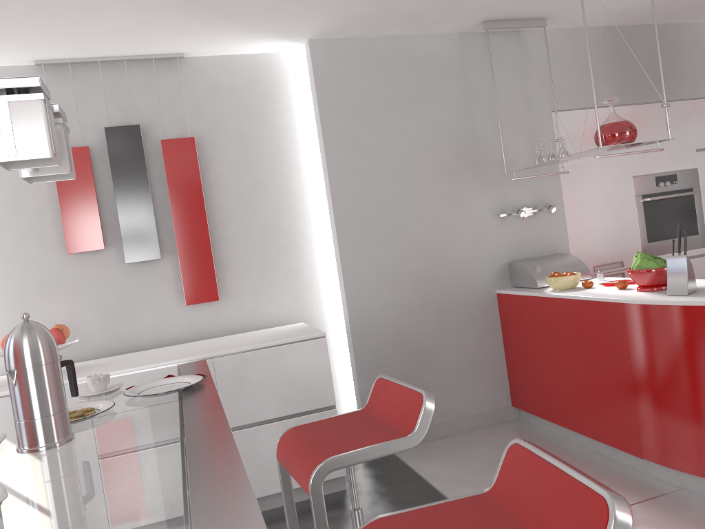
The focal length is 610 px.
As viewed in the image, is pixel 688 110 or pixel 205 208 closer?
pixel 205 208

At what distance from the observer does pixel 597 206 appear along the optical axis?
432 cm

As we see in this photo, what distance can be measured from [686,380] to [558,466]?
1843mm

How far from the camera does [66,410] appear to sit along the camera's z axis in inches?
51.9

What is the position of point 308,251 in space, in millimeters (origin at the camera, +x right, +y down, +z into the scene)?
(-282, -87, 3942)

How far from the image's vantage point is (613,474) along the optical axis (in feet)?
10.0

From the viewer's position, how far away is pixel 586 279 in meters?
3.94

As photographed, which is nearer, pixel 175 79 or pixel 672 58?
pixel 175 79

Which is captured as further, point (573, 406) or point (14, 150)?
point (573, 406)

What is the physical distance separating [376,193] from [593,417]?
5.90 ft

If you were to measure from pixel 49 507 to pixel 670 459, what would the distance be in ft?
8.99

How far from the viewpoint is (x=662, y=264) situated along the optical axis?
9.81 feet

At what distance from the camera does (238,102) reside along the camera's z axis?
3.82m

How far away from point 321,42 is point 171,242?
1531 mm

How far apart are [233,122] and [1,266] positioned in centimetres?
158

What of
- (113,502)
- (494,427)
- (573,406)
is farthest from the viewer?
(494,427)

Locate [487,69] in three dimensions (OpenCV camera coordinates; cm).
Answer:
(90, -130, 408)

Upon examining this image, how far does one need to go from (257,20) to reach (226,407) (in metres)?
2.07

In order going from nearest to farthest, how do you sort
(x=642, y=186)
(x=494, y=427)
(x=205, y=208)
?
(x=205, y=208) < (x=494, y=427) < (x=642, y=186)

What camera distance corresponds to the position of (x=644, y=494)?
280 centimetres

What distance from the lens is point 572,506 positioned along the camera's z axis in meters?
1.10

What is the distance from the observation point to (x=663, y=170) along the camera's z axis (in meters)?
4.48

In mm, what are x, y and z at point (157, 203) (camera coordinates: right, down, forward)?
(-1176, -367, 3680)
